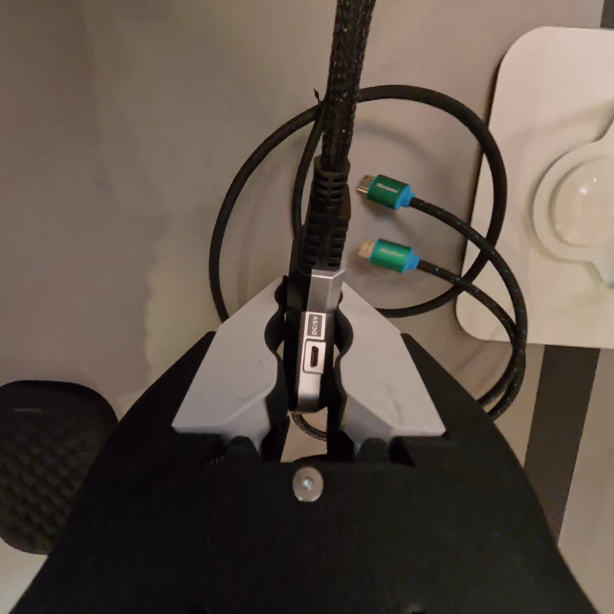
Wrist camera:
- farther item, the spot at pixel column 134, row 41 vs the spot at pixel column 342, row 323: the spot at pixel column 134, row 41
- camera range to the spot at pixel column 393, row 30: 7.3 inches
- foreground pick, the spot at pixel column 139, row 77 vs the spot at pixel column 335, row 124: the spot at pixel column 335, row 124
- the spot at pixel column 391, row 306 depth: 8.8 inches
- range the spot at pixel column 134, row 41 to the spot at pixel column 391, row 306: 11.1 inches
- distance from camera to the spot at pixel column 221, row 368: 3.1 inches
